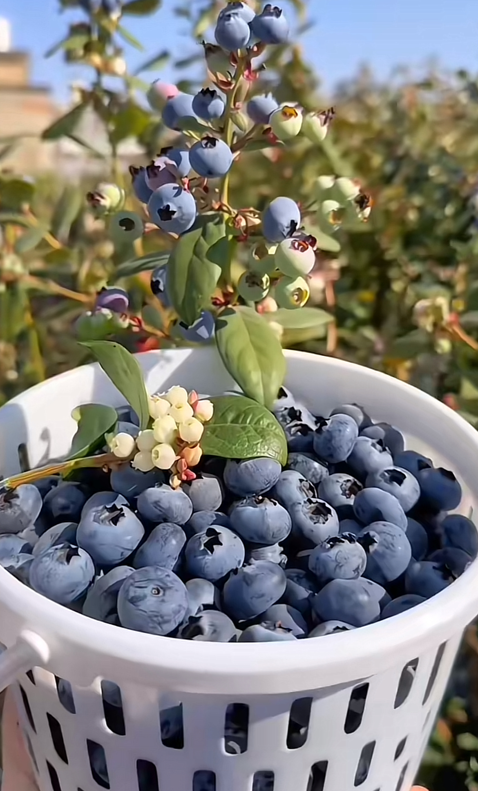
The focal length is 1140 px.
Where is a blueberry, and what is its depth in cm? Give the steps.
Pixel: (349, 602)
Endpoints: (311, 603), (386, 599)
Size in pixels = sqrt((386 - 311)**2 + (603 - 599)**2) = 75 px
True size ~ 1.7 cm
Depth = focal length * true size / size in pixels = 1140 * 1.7 / 75 = 25.8 cm
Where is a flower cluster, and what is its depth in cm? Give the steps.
Pixel: (167, 435)
Endpoints: (135, 467), (205, 399)
Size in pixels = sqrt((205 - 135)**2 + (467 - 399)**2) = 98 px
True size ~ 2.5 cm
Depth = focal length * true size / size in pixels = 1140 * 2.5 / 98 = 29.1 cm
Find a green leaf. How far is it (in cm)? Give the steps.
Pixel: (195, 268)
Endpoints: (182, 320), (208, 214)
Size in pixels = sqrt((208 - 182)**2 + (320 - 214)**2) = 109 px
True size ~ 2.9 cm
Depth = focal length * true size / size in pixels = 1140 * 2.9 / 109 = 30.3 cm
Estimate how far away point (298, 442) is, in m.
0.321
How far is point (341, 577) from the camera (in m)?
0.271
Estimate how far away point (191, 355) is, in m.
0.355
